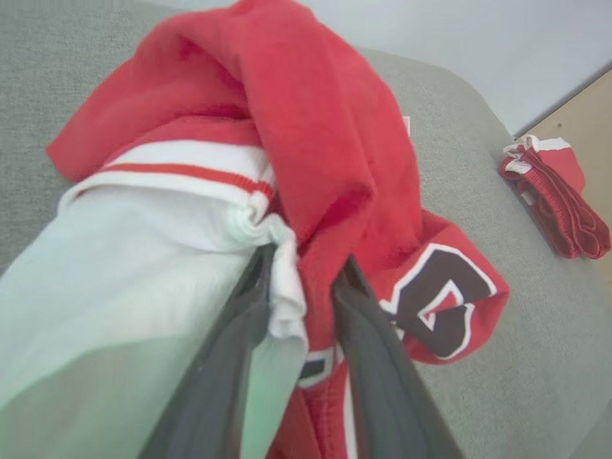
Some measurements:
For this image, is pixel [456, 137] less than 59 centimeters away from the camera?
A. Yes B. No
Answer:
A.
Depth reading at pixel [526, 169]?
A. 34 centimeters B. 20 centimeters
Answer:
A.
From where this photo was taken, how far away is pixel [319, 114]?
A. 30 centimeters B. 15 centimeters C. 10 centimeters D. 21 centimeters
Answer:
C.
In this picture, how far from the camera is pixel [303, 240]?
A. 21 centimeters B. 11 centimeters C. 6 centimeters D. 37 centimeters
Answer:
B.
